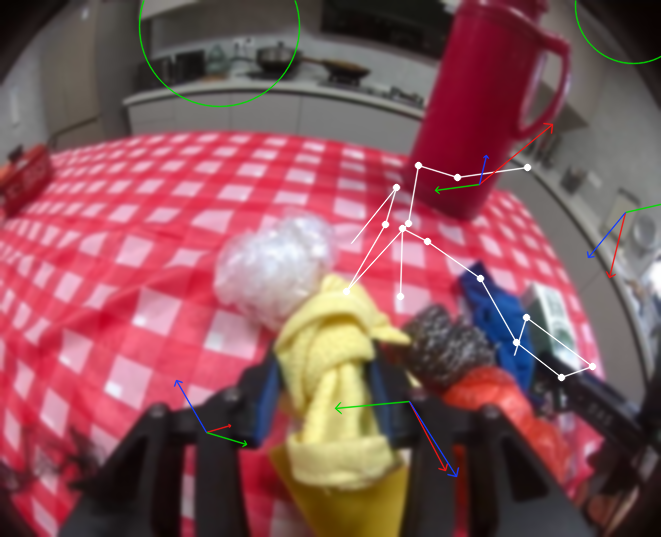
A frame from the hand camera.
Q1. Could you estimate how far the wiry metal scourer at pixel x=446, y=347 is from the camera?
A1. 13.1 cm.

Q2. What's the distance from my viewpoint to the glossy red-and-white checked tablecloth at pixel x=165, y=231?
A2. It's 20.4 cm away.

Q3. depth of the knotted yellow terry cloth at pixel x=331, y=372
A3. Depth: 9.5 cm.

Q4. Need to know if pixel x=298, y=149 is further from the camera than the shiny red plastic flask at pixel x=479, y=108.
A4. yes

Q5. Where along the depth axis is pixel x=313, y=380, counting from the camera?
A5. Its depth is about 9.5 cm.

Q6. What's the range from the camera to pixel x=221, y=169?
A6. That's 28.6 cm.

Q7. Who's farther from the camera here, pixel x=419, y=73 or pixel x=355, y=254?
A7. pixel x=419, y=73

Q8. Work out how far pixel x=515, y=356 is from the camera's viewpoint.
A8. It's about 13.4 cm away.

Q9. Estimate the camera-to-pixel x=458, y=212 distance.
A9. About 28.6 cm.

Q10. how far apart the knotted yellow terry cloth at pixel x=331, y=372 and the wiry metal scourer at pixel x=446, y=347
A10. Straight line: 7.8 cm.

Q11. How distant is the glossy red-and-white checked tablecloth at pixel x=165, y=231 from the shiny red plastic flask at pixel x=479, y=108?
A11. Somewhere around 35.4 cm.

